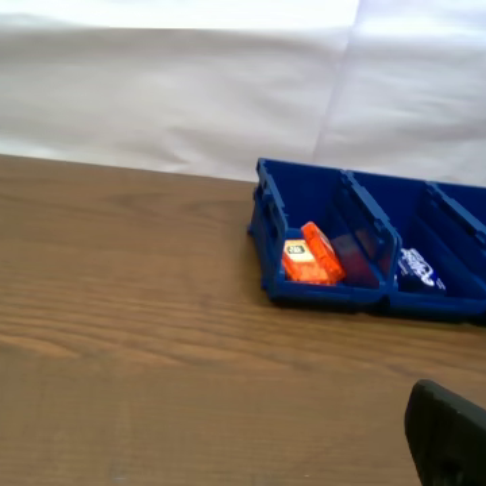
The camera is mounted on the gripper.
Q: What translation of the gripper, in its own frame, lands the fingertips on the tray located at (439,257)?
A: 23.7 centimetres to the right, 13.7 centimetres down and 33.7 centimetres forward
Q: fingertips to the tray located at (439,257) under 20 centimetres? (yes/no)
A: No
